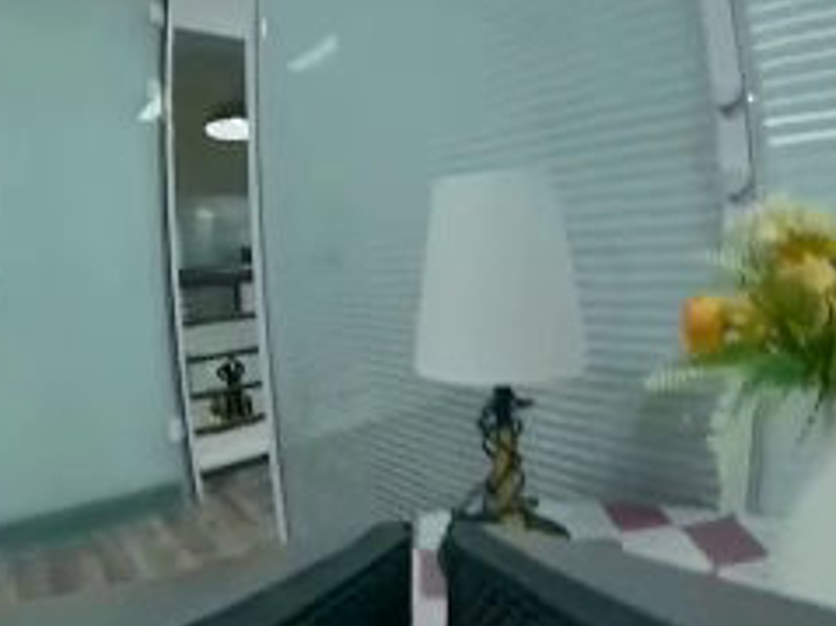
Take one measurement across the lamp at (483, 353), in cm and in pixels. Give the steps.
Actual size: about 14.2 cm
Endpoints: (418, 353), (585, 353)
Apparent size = 585 - 418 = 167 px
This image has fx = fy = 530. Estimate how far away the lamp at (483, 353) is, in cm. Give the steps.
Depth = focal length * actual size / apparent size = 530 * 14.2 / 167 = 45.1 cm
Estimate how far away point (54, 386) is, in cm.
172.3
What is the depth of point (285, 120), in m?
1.212
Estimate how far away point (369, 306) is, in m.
1.011
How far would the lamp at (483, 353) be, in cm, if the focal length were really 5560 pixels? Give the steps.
Depth = focal length * actual size / apparent size = 5560 * 14.2 / 167 = 472.8 cm
